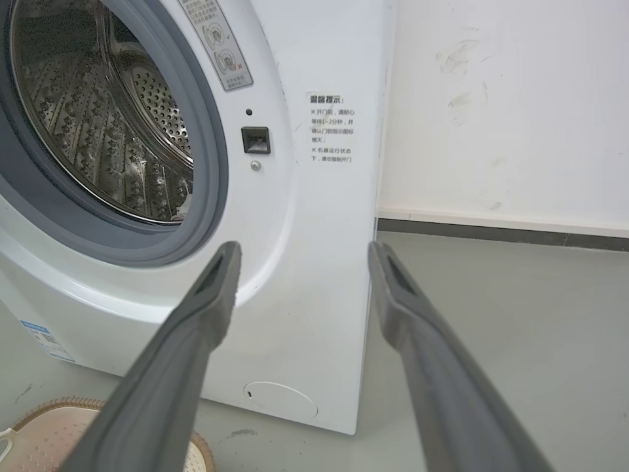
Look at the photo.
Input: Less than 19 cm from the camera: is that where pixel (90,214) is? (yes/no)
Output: No
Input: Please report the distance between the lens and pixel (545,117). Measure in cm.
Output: ~71.3 cm
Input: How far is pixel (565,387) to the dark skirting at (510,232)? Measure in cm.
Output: ~43.1 cm
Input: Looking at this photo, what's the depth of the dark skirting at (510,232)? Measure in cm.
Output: ~89.1 cm
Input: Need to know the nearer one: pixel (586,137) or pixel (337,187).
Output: Pixel (337,187)
